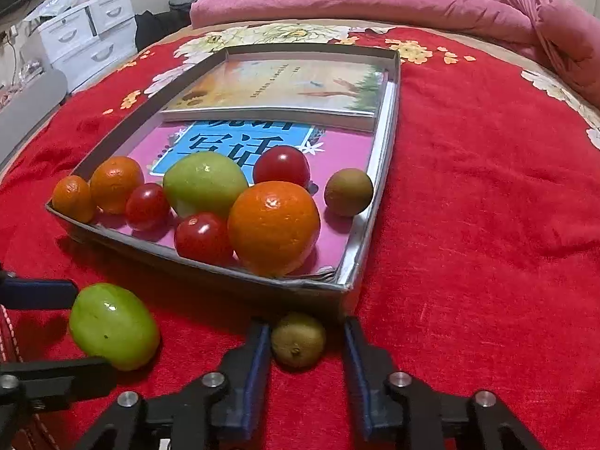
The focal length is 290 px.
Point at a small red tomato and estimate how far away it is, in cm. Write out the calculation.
Location: (281, 163)
Edge pixels: (255, 163), (309, 167)
Size in the image = √((309 − 255)² + (167 − 163)²) = 54 px
Real size ≈ 2.9 cm
Distance = focal length × real size ÷ size in the image = 290 × 2.9 ÷ 54 = 15.6 cm
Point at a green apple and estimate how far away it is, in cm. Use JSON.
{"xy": [112, 325], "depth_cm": 10.5}
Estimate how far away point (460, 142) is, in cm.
18.3
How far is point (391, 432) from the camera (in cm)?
6.3
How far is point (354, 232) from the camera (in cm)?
14.6
